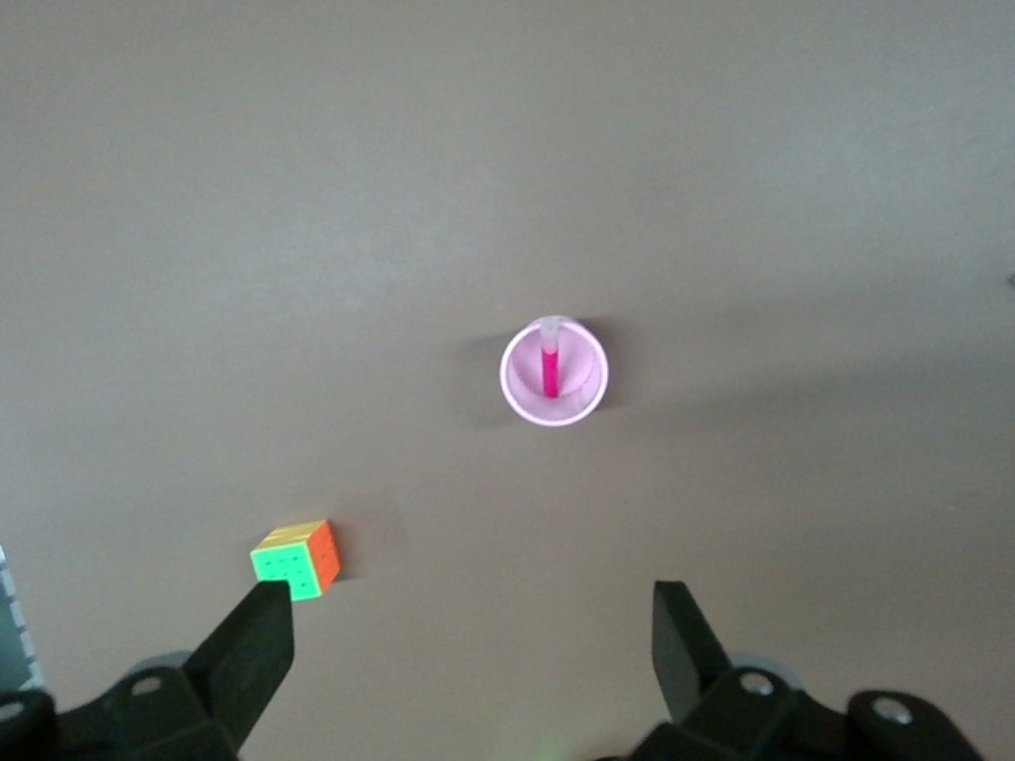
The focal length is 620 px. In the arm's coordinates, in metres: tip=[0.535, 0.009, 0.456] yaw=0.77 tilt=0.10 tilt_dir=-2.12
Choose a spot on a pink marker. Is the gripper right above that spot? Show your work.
Pink marker: pixel (551, 324)
Spot straight below the gripper: (544, 402)
Offset right in the image: about 0.009 m
Offset up in the image: about 0.074 m
Image right, in the arm's axes = (cos(yaw), sin(yaw)) = (cos(0.77), sin(0.77)) = (0.718, 0.696)
Image up, in the arm's axes = (-sin(yaw), cos(yaw)) = (-0.696, 0.718)
Move = offset right * image right + offset up * image up = 0.009 * (0.718, 0.696) + 0.074 * (-0.696, 0.718) = (-0.045, 0.059) m
Goal = tip + move = (0.535, 0.009) + (-0.045, 0.059) = (0.490, 0.068) m
Distance to move = sqrt((-0.045)^2 + 0.059^2) = 0.074 m
Lined up (within 0.02 m)? 0.074 >= 0.02, so no
